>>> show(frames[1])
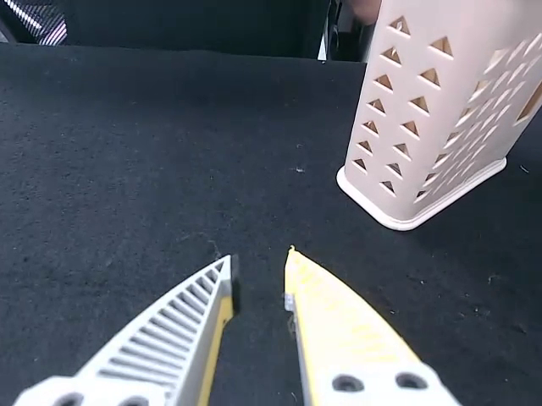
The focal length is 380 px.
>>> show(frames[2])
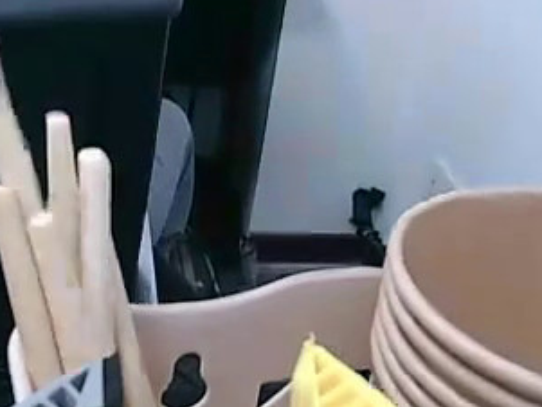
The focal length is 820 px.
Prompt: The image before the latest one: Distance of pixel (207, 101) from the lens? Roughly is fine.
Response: Roughly 357mm

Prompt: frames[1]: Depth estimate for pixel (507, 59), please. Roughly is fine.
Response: Roughly 169mm

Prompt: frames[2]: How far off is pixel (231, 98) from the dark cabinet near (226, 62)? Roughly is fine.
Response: Roughly 69mm

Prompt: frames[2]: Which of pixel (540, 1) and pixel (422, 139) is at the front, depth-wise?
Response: Pixel (540, 1)

